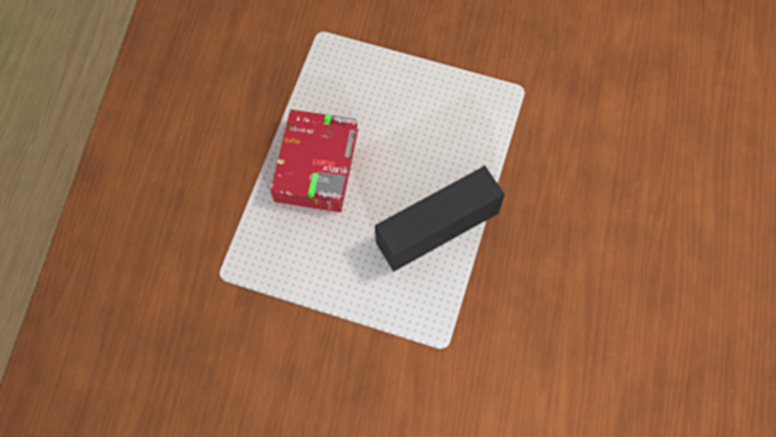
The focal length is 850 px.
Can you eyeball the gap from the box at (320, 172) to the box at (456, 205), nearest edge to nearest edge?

~5.8 centimeters

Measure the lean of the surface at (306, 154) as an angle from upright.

~90°

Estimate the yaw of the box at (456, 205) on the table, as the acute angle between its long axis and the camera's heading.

~61°

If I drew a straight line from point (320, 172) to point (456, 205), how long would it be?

~17.2 centimeters

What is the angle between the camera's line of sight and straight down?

~21°

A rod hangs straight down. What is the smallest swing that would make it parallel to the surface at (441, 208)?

~90°

